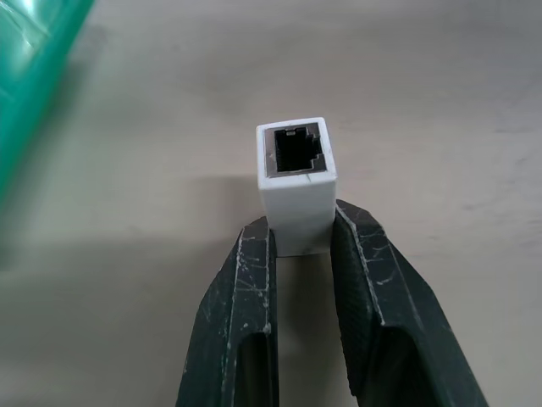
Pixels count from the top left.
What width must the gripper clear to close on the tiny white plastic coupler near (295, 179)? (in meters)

The tiny white plastic coupler near (295, 179): about 0.017 m.

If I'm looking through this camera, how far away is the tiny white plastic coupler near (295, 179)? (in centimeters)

The camera is 7.7 cm from the tiny white plastic coupler near (295, 179).

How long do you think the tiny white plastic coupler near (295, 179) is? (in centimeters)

It measures roughly 3.8 cm.

